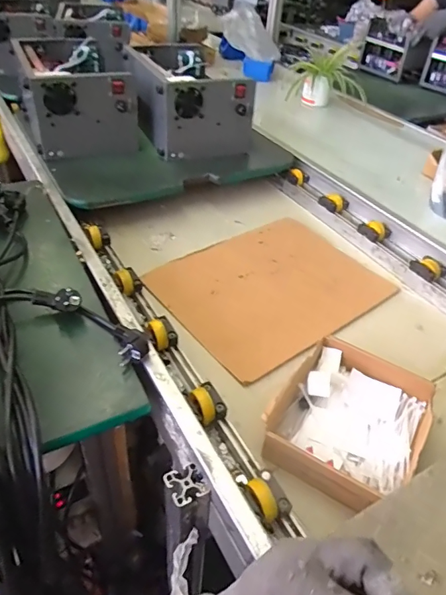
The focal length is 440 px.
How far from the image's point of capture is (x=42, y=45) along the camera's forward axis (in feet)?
4.014

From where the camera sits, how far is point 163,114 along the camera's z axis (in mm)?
1045

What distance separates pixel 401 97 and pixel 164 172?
4.605 feet

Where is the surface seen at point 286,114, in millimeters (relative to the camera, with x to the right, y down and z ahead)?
(240, -689, 1663)

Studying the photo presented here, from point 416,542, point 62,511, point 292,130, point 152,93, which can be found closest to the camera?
point 416,542

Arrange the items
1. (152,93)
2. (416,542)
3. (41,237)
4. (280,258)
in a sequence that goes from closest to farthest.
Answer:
(416,542) < (41,237) < (280,258) < (152,93)

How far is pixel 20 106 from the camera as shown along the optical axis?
135.2cm

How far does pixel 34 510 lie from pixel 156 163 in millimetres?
833

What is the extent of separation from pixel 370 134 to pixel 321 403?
1.252 metres

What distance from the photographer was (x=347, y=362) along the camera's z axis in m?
0.701

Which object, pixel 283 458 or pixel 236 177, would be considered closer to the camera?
pixel 283 458

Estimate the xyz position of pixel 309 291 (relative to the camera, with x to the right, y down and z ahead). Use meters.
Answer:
(0.171, -0.012, 0.871)

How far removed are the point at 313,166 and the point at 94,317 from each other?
78.3cm

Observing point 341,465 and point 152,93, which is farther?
point 152,93

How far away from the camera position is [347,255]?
96.0 cm

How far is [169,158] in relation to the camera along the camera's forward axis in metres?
1.102

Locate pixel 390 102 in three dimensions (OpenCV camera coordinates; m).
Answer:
(0.768, -0.894, 2.012)

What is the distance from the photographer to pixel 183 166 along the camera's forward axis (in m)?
1.116

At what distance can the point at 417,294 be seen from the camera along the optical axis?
2.867 ft

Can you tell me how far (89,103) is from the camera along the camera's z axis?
40.59 inches

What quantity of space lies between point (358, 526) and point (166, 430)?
258 millimetres

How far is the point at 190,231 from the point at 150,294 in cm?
30.2

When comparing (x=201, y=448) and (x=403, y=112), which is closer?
(x=201, y=448)
